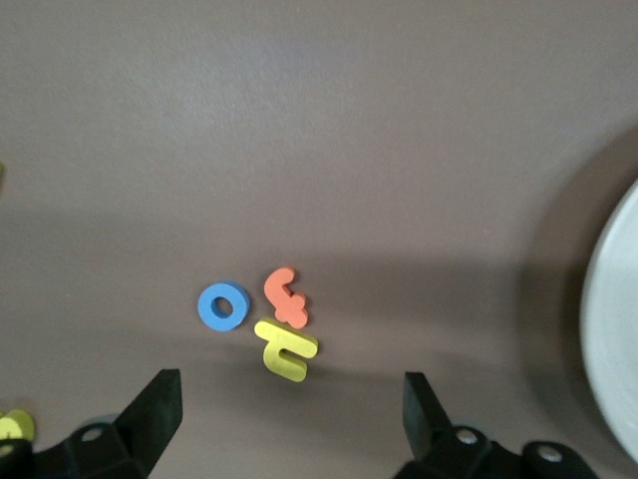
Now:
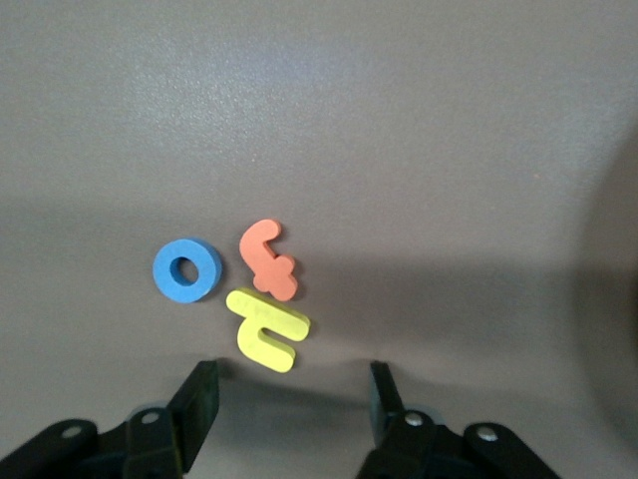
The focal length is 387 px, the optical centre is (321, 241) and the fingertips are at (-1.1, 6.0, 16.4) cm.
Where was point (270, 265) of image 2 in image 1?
[287, 302]
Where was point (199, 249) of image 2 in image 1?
[233, 291]
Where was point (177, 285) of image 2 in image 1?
[217, 318]
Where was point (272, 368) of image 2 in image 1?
[291, 379]
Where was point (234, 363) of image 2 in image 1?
[260, 375]
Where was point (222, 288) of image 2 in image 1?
[250, 318]
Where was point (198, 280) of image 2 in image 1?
[233, 314]
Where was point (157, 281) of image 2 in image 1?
[201, 316]
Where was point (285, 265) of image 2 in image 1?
[299, 302]
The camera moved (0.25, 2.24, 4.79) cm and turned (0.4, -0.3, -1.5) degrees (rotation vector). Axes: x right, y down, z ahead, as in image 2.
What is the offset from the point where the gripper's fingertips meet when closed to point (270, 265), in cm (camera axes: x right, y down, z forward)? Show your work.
In image 1: (287, 302)
Lens distortion: small
Without the rotation = (287, 302) rotated by (-0.4, 0.3, 1.5) degrees = (287, 304)
Shift in y = 304 − 265 = 39 px
Pixels from centre = 304 − 241 = 63 px
Depth = (focal length × move down − pixels from centre × move ahead) / shift = (387 × 2.24 − 63 × 4.79) / 39 = (866.88 − 301.77) / 39 = 565.11 / 39 = 14.5 cm
Right of the camera = (x − centre x) × depth / focal length = (270 − 321) × 14.5 / 387 = -1.9 cm
Down from the camera = (y − centre y) × depth / focal length = (265 − 241) × 14.5 / 387 = 0.9 cm
Offset = (right, down, depth) − fingertips = (-1.9, 0.9, 14.5) − (-1.1, 6.0, 16.4) = (-0.8, -5.1, -1.9) cm
Between the fingers? no
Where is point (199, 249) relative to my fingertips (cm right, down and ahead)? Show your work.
In image 1: (233, 291)
Lens distortion: small
Without the rotation = (233, 291) rotated by (-0.4, 0.3, 1.5) degrees = (234, 291)
Shift in y = 291 − 249 = 42 px
Pixels from centre = 291 − 241 = 50 px
Depth = (focal length × move down − pixels from centre × move ahead) / shift = (387 × 2.24 − 50 × 4.79) / 42 = (866.88 − 239.5) / 42 = 627.38 / 42 = 14.9 cm
Right of the camera = (x − centre x) × depth / focal length = (199 − 321) × 14.9 / 387 = -4.7 cm
Down from the camera = (y − centre y) × depth / focal length = (249 − 241) × 14.9 / 387 = 0.3 cm
Offset = (right, down, depth) − fingertips = (-4.7, 0.3, 14.9) − (-1.1, 6.0, 16.4) = (-3.6, -5.7, -1.5) cm
Between the fingers? no
